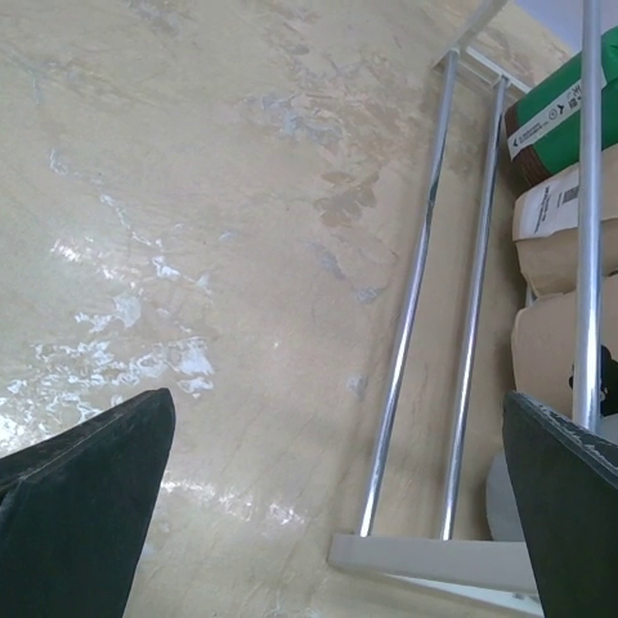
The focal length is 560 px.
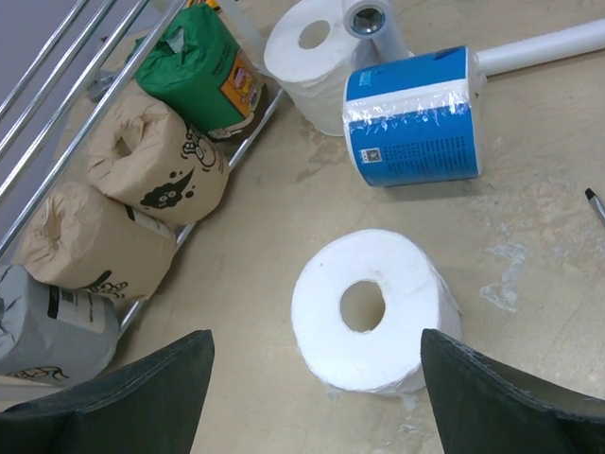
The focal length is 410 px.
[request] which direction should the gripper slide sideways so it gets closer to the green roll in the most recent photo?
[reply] left
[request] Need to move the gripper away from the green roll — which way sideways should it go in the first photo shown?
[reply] left
